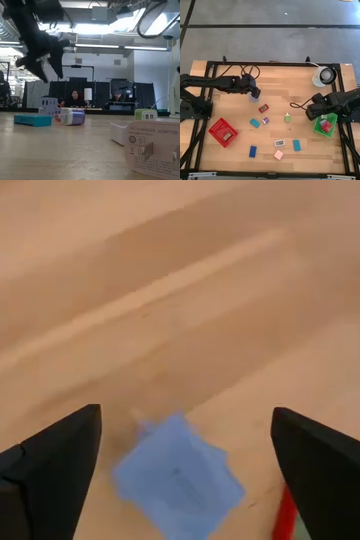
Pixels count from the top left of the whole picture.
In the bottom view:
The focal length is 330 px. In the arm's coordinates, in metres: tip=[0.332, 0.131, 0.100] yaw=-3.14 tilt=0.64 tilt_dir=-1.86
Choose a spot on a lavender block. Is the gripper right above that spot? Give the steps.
Lavender block: pixel (176, 478)
Going straight down, the gripper lands at: (153, 429)
Offset right in the image ≈ 0.011 m
Offset up in the image ≈ -0.023 m
Image right, in the arm's axes = (cos(yaw), sin(yaw)) = (cos(-3.14), sin(-3.14)) = (-1.000, -0.002)
Image up, in the arm's axes = (-sin(yaw), cos(yaw)) = (0.002, -1.000)
Move = offset right * image right + offset up * image up = 0.011 * (-1.000, -0.002) + (-0.023) * (0.002, -1.000) = (-0.011, 0.023) m
Goal = tip + move = (0.332, 0.131) + (-0.011, 0.023) = (0.321, 0.154) m
Distance to move = sqrt((-0.011)^2 + 0.023^2) = 0.025 m
Lined up (within 0.02 m)? 0.025 >= 0.02, so no
